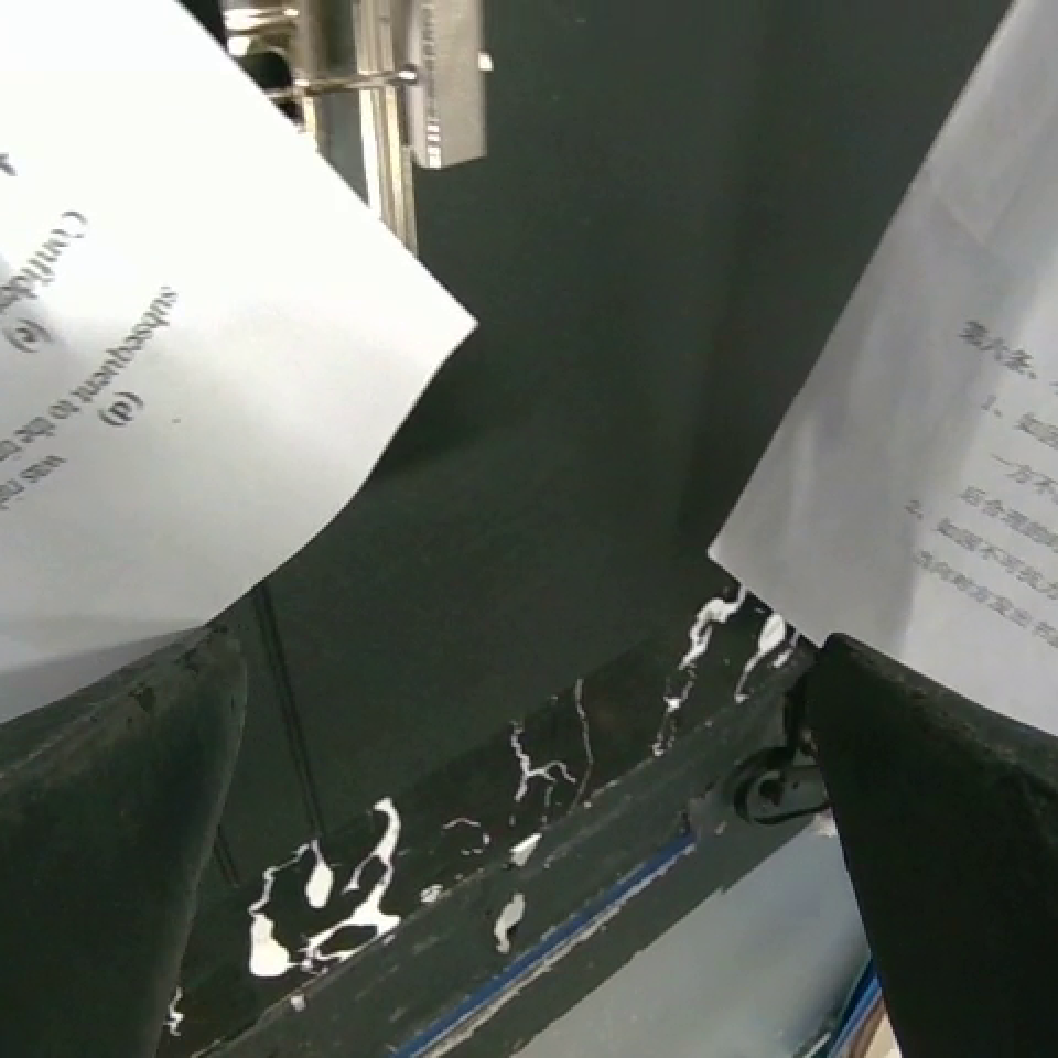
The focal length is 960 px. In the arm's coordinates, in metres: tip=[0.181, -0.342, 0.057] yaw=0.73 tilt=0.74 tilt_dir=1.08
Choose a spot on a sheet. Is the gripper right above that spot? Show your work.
Sheet: at (38, 340)
Where the gripper would land: (380, 533)
Error right in the picture ≈ -0.047 m
Error up in the picture ≈ 0.054 m
Picture right, in the arm's axes = (cos(yaw), sin(yaw)) = (cos(0.73), sin(0.73)) = (0.745, 0.667)
Picture up, in the arm's axes = (-sin(yaw), cos(yaw)) = (-0.667, 0.745)
Move = error right × picture right + error up × picture up = -0.047 × (0.745, 0.667) + 0.054 × (-0.667, 0.745) = (-0.071, 0.009) m
Target = tip + move = (0.181, -0.342) + (-0.071, 0.009) = (0.110, -0.333) m
Length of the move = √((-0.071)² + 0.009²) = 0.072 m
Lined up (within 0.02 m)? 0.072 ≥ 0.02, so no
